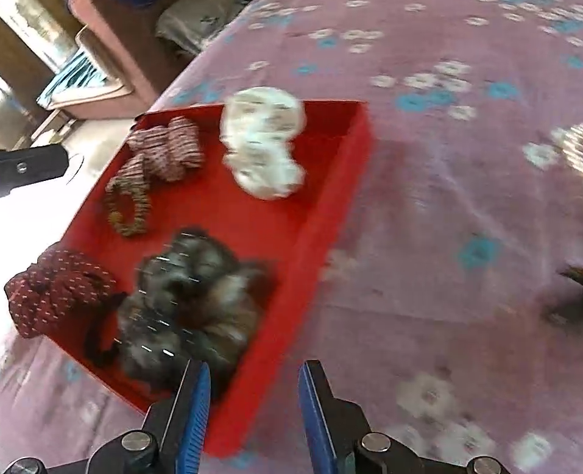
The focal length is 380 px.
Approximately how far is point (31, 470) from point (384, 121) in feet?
0.953

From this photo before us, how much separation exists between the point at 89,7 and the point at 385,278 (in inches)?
70.10

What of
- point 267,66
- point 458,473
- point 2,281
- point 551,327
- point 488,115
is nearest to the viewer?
point 458,473

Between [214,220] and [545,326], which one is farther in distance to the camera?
[214,220]

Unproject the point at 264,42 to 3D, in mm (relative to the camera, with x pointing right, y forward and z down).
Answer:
(-28, 421, -243)

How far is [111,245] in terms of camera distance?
0.304 m

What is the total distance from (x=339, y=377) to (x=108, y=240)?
0.781ft

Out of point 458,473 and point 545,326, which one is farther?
point 545,326

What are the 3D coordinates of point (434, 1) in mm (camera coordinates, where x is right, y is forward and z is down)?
(176, 360, -283)

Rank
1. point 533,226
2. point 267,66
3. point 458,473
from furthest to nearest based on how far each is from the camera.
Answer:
point 267,66, point 533,226, point 458,473

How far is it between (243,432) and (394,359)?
0.088 m

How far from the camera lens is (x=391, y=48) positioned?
0.328 meters

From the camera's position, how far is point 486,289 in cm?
18.2

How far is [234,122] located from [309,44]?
0.214 metres

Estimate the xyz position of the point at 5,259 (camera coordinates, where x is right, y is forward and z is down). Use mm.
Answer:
(-1944, 2016, 111)

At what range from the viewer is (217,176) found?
0.988 ft

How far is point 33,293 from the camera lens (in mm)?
241

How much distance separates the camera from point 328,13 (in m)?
0.415

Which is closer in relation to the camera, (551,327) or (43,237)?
(551,327)

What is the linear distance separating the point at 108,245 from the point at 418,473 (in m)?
0.311

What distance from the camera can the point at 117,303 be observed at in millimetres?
263

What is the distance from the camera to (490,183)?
21.5 centimetres

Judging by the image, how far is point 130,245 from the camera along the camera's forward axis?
29.5cm
